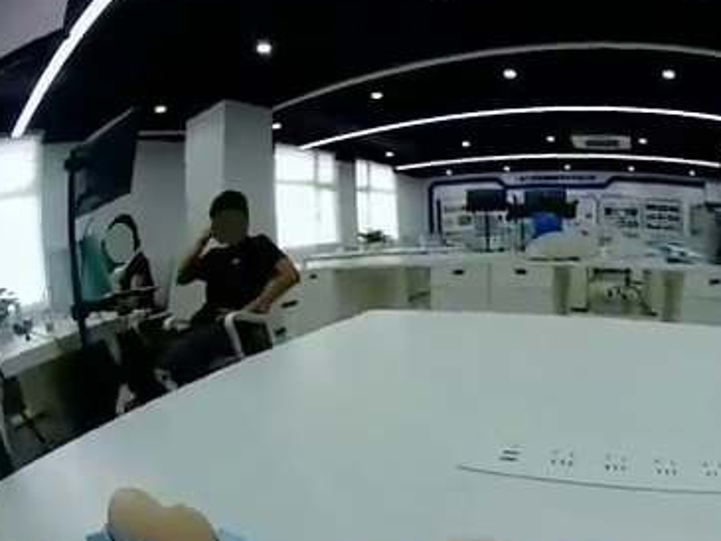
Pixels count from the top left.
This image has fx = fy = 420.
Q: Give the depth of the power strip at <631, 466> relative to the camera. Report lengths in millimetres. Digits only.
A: 236
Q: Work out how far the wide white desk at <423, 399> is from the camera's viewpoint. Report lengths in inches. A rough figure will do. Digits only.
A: 17
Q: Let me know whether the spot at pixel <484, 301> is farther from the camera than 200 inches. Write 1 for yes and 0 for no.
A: 0
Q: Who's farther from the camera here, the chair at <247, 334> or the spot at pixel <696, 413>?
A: chair at <247, 334>
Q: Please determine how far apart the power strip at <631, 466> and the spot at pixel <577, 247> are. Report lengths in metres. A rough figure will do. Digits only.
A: 2.58
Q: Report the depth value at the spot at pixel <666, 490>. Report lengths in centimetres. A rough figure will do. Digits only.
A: 20
